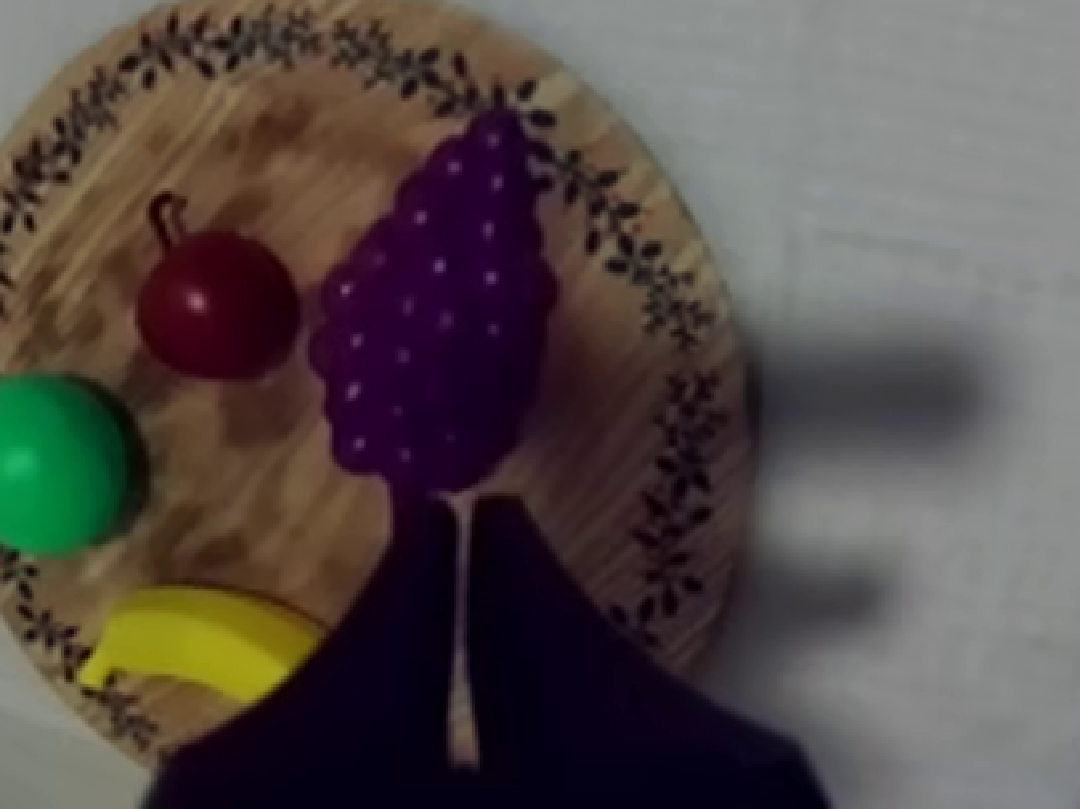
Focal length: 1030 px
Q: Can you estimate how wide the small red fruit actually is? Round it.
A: Approx. 6 centimeters
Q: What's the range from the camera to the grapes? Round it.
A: Approx. 29 centimeters
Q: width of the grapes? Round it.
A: Approx. 10 centimeters
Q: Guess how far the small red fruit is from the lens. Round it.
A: Approx. 33 centimeters
